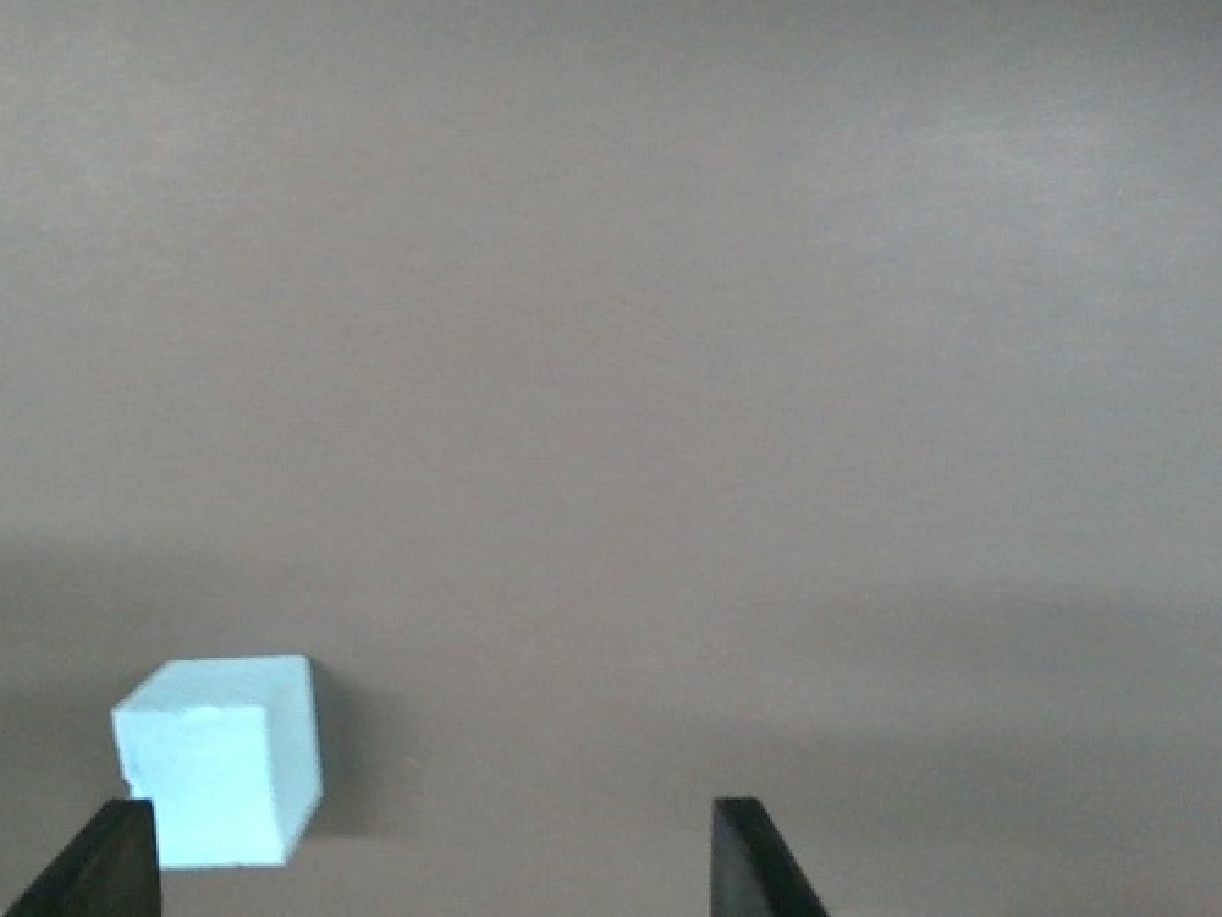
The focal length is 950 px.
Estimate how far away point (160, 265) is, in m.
0.368
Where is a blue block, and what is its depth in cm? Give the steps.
Pixel: (218, 759)
Endpoints: (213, 658), (222, 866)
Apparent size = √((222 − 213)² + (866 − 658)²) = 208 px
Actual size ≈ 8.1 cm
Distance from the camera = focal length × actual size ÷ apparent size = 950 × 8.1 ÷ 208 = 37.0 cm
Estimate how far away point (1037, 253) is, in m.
0.357
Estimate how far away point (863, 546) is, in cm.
37.7
